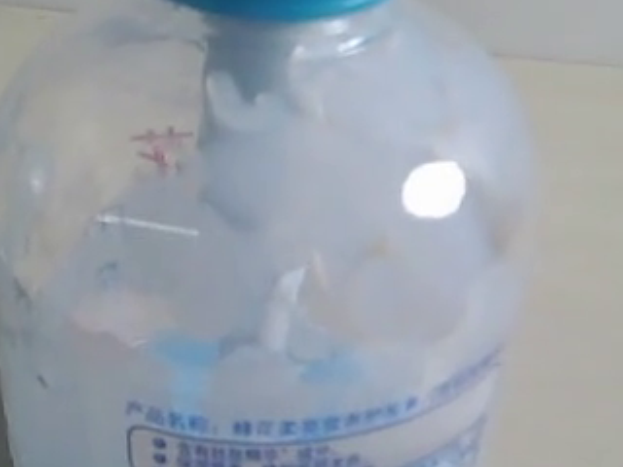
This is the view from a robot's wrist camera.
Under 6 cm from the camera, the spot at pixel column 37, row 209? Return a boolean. false
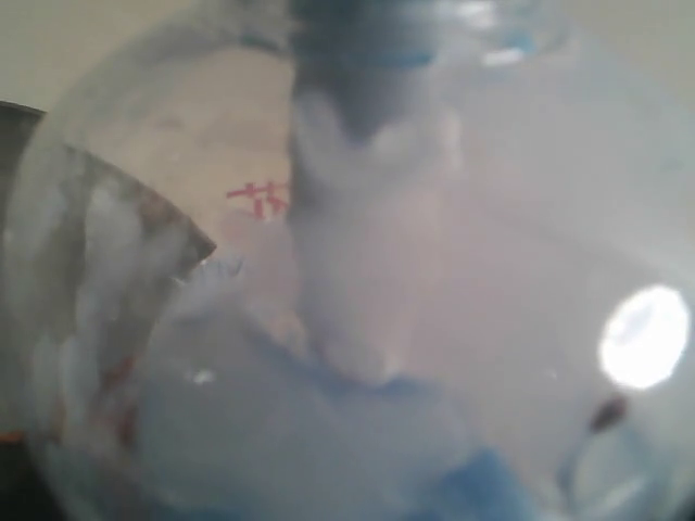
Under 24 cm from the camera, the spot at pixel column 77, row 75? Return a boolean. false
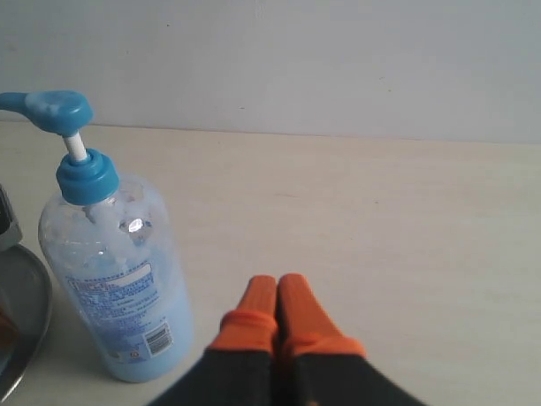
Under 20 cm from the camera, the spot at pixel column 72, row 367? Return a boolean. false
